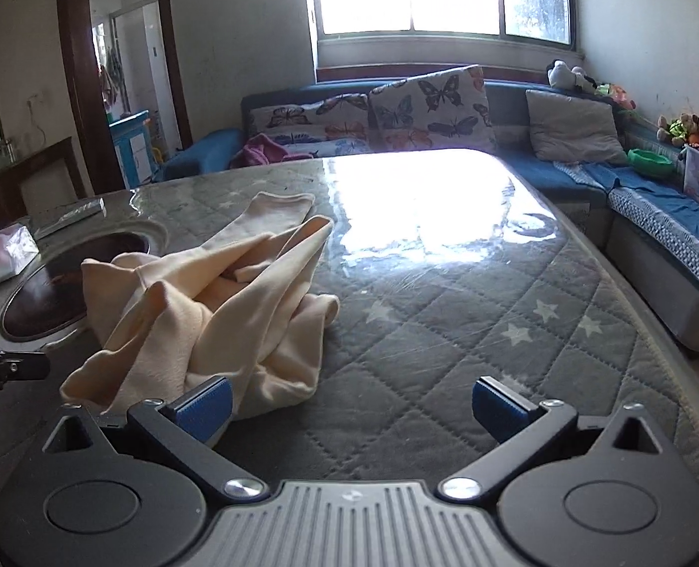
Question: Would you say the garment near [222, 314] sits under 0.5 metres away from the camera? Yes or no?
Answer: yes

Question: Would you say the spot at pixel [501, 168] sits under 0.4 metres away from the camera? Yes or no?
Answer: no

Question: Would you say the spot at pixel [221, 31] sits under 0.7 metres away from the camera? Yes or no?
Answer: no

